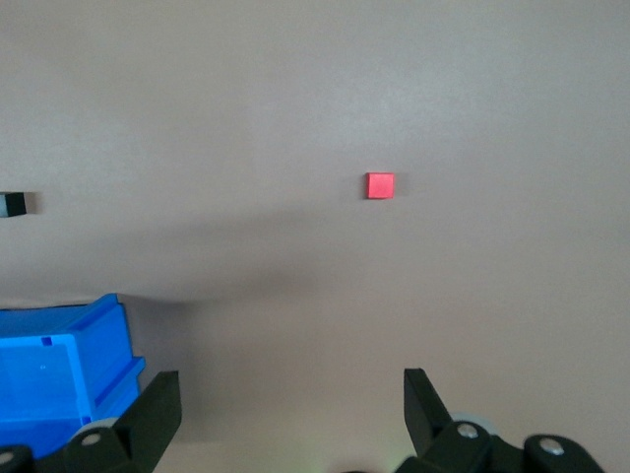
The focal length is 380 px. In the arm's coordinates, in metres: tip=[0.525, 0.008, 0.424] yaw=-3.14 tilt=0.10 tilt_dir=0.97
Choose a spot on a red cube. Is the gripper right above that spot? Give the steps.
Red cube: at (379, 186)
Where the gripper would land: (322, 222)
Error right in the image ≈ 0.081 m
Error up in the image ≈ 0.056 m
Image right, in the arm's axes = (cos(yaw), sin(yaw)) = (cos(-3.14), sin(-3.14)) = (-1.000, -0.002)
Image up, in the arm's axes = (-sin(yaw), cos(yaw)) = (0.002, -1.000)
Move = error right · image right + error up · image up = 0.081 · (-1.000, -0.002) + 0.056 · (0.002, -1.000) = (-0.081, -0.056) m
Goal = tip + move = (0.525, 0.008) + (-0.081, -0.056) = (0.444, -0.048) m
Length of the move = √((-0.081)² + (-0.056)²) = 0.098 m
Lined up (within 0.02 m)? 0.098 ≥ 0.02, so no
